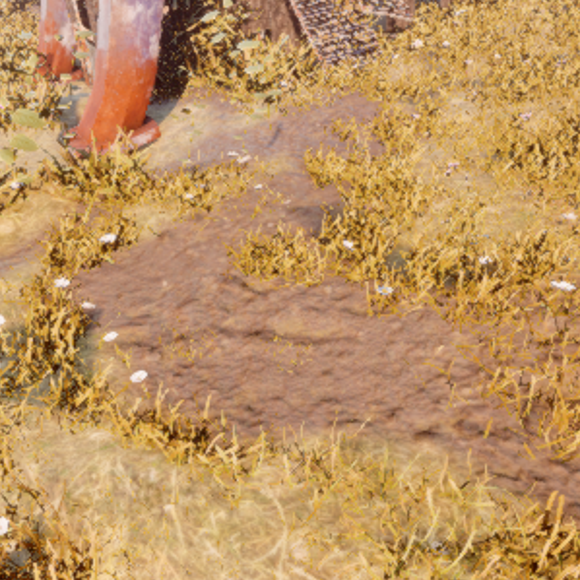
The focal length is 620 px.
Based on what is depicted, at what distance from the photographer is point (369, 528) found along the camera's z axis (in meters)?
5.16

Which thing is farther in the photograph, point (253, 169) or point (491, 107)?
point (491, 107)

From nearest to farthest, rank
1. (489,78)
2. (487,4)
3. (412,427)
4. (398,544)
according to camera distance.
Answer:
1. (398,544)
2. (412,427)
3. (489,78)
4. (487,4)

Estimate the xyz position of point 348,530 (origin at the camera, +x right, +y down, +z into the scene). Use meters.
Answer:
(0.44, 1.94, 5.14)

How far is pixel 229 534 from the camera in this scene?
501 centimetres

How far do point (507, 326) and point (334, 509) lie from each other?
3.40 meters

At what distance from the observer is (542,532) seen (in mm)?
5113

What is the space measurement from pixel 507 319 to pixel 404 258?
1615 millimetres

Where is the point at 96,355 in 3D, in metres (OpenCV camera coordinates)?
(-2.43, 0.83, 7.43)

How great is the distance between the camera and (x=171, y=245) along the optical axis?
10.0 metres

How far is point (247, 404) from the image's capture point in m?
6.95

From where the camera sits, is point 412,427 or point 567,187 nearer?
point 412,427

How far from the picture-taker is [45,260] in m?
9.60

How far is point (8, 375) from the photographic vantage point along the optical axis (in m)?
6.94

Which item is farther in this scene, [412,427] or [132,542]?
[412,427]

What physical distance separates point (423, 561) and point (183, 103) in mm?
14501

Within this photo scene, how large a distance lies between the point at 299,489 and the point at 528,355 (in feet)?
10.6

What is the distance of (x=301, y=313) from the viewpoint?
8255mm

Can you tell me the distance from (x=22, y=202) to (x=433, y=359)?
8.78 m

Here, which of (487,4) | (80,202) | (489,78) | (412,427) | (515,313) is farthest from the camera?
(487,4)

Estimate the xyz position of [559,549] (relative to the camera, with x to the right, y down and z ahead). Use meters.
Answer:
(1.86, 1.86, 4.83)

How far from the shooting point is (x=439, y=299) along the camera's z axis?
8135 mm

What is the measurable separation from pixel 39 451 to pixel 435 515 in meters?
3.72
